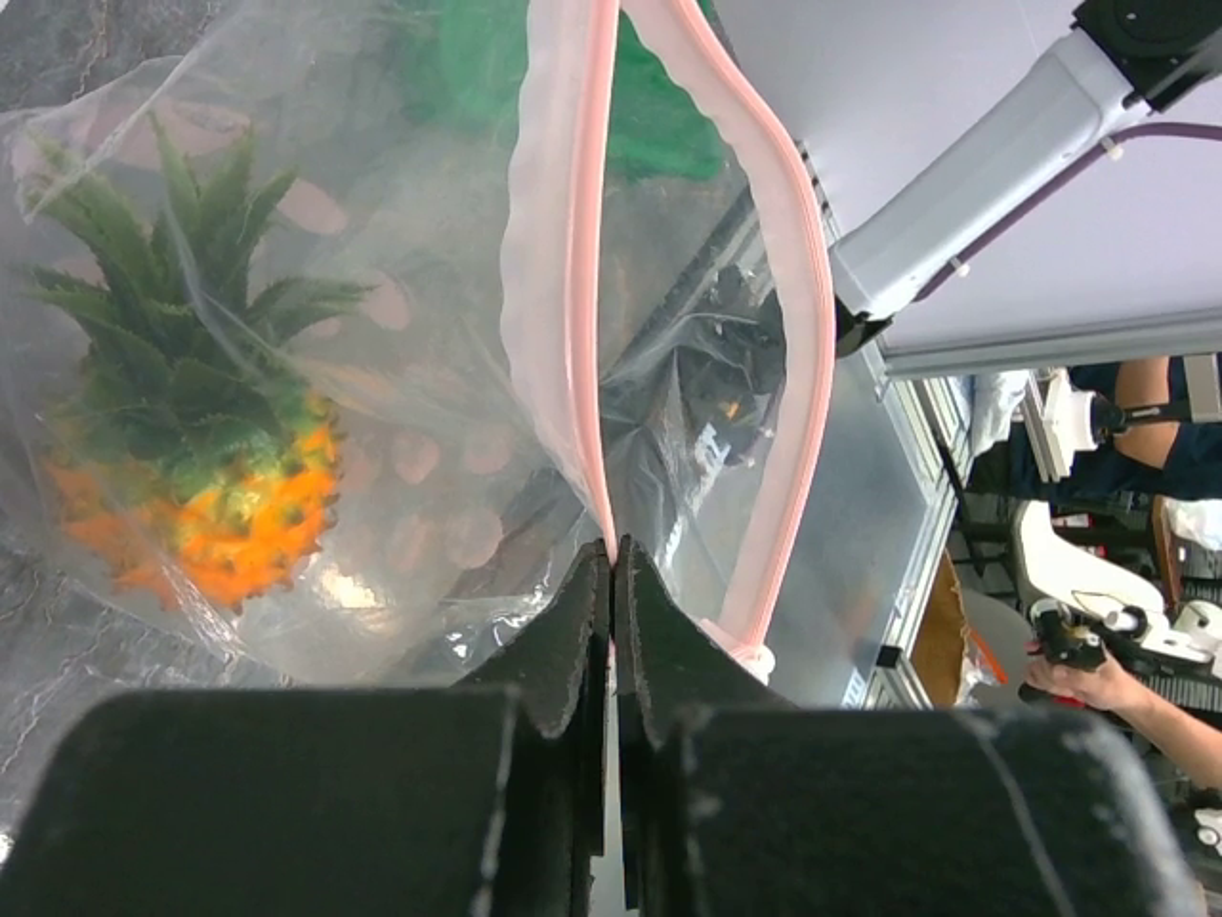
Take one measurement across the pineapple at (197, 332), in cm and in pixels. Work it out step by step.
Actual size ≈ 19.3 cm
Opposite edges: (197, 176), (197, 589)
Size in pixels = 589 - 176 = 413 px
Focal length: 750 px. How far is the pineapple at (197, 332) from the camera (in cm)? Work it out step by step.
Distance = focal length × actual size / size in pixels = 750 × 19.3 / 413 = 35.0 cm
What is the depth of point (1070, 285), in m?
0.765
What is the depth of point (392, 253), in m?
0.422
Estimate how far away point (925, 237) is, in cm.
47.9
